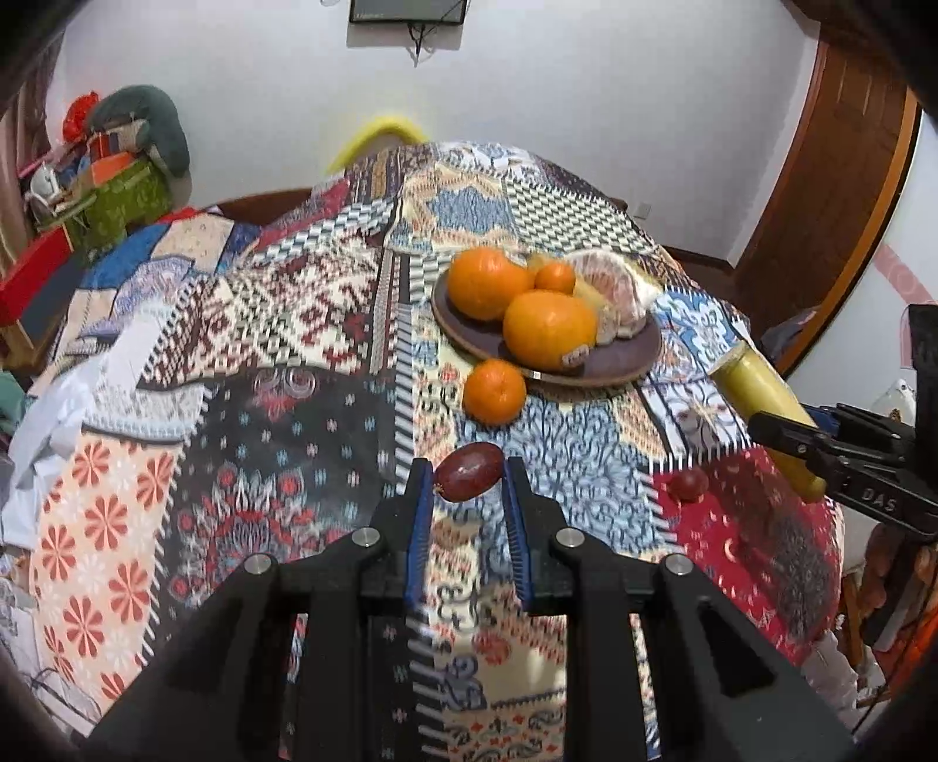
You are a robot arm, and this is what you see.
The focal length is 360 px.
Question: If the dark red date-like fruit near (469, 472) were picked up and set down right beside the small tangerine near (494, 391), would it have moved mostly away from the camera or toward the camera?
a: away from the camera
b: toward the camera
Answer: a: away from the camera

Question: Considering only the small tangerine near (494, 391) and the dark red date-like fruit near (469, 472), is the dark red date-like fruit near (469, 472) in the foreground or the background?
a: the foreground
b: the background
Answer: a: the foreground

